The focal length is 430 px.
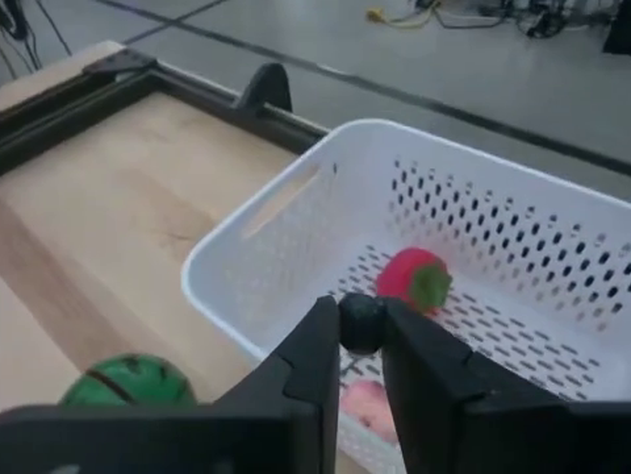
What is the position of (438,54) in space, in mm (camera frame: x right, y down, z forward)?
(623, -922, 2160)

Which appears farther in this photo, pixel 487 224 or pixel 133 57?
pixel 133 57

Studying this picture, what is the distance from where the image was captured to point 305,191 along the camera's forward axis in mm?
237

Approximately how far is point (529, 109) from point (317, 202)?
1.819 meters

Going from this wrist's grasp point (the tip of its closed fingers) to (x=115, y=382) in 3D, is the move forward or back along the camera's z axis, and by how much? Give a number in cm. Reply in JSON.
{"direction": "forward", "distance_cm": 6.9}

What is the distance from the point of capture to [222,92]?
421 millimetres

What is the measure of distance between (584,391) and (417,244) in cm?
12.2

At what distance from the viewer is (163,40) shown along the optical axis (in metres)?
2.543

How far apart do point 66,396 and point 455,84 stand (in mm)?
2061

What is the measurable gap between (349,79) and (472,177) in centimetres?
196.5

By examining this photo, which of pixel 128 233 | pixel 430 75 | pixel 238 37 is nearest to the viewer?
pixel 128 233

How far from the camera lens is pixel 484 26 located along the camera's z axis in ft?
7.648

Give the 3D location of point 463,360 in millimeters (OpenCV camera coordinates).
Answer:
(24, 20, 70)

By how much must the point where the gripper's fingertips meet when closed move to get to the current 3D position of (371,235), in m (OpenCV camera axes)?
(0.027, -0.021, 0.184)

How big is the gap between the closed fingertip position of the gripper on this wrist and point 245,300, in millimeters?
128

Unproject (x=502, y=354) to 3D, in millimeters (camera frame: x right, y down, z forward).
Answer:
(102, 64, 231)

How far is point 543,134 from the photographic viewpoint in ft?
5.372

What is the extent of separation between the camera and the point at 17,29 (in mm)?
998

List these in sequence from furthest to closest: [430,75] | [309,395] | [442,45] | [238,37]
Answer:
[238,37] > [442,45] > [430,75] > [309,395]

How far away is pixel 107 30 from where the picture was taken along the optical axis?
2.717m

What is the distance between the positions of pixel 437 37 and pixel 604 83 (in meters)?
0.852

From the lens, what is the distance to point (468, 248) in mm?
260

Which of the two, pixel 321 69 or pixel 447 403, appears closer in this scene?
pixel 447 403

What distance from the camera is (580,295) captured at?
23.1 centimetres

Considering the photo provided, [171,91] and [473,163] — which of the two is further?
[171,91]

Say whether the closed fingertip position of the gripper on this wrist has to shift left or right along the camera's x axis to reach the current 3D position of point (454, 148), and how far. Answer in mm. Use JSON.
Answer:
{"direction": "right", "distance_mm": 64}

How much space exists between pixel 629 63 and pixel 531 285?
2.302 meters
